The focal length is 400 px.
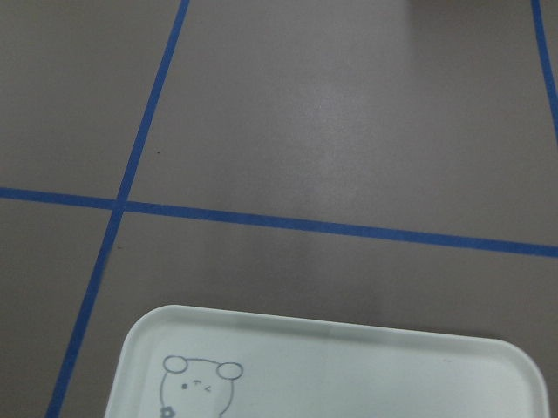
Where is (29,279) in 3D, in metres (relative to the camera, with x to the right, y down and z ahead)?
(-0.206, 0.059, 0.331)

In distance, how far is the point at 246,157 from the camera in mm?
377

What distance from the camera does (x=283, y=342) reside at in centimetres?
30.7

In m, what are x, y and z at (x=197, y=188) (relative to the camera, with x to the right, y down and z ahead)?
(-0.074, -0.017, 0.364)

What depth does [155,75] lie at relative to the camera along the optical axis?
41.6cm

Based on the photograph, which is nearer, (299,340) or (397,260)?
(299,340)

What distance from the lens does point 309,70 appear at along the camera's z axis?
41.9cm

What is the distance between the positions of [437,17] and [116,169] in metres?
0.381

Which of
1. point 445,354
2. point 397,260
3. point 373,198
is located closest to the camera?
point 445,354

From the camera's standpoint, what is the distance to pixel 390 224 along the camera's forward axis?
0.350 meters

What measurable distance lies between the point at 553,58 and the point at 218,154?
1.212ft

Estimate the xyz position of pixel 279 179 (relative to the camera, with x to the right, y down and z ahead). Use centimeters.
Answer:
(0.0, -2.5, 36.7)

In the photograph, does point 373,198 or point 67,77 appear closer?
point 373,198

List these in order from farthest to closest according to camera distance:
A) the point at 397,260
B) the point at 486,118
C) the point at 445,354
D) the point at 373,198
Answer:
the point at 486,118 > the point at 373,198 > the point at 397,260 > the point at 445,354

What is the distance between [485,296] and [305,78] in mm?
264

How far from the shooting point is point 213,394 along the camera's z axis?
0.961 feet

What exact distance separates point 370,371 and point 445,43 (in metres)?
0.349

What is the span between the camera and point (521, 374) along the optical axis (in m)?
0.297

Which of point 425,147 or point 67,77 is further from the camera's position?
point 67,77

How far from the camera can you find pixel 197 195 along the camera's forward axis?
14.22 inches

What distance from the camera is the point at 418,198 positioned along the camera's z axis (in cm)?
36.0

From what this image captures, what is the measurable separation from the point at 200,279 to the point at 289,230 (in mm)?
86

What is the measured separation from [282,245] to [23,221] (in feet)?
0.748
